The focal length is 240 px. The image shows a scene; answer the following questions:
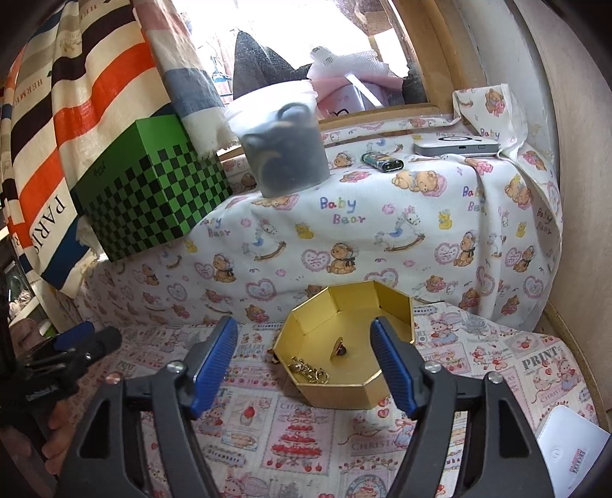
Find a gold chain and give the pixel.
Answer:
(310, 372)

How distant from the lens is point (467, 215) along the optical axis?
18.0 centimetres

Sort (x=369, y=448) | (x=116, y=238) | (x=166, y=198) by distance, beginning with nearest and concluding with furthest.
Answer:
1. (x=369, y=448)
2. (x=166, y=198)
3. (x=116, y=238)

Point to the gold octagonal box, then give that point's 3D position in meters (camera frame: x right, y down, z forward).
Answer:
[344, 345], at (0.039, 0.085, 0.217)

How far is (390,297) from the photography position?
0.214 m

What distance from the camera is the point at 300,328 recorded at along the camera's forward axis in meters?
0.241

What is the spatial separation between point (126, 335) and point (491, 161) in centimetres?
59.9

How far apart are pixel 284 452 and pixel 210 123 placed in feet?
1.066

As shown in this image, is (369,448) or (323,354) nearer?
(369,448)

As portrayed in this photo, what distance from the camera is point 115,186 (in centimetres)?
18.9

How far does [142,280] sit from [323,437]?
316mm

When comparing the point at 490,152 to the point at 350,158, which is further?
the point at 350,158

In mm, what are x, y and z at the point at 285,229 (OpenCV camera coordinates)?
(-18, -27, 218)

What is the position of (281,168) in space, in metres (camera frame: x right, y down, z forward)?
(-0.022, -0.083, 0.207)

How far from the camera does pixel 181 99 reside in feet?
0.610

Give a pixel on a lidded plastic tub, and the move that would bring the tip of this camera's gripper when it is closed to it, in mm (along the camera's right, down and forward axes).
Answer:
(285, 144), offset (-19, -139, 65)

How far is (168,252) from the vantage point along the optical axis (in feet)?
0.836

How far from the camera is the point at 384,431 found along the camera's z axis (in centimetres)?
12.8

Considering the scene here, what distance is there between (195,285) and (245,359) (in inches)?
4.56

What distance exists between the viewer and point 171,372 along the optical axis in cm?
6.6
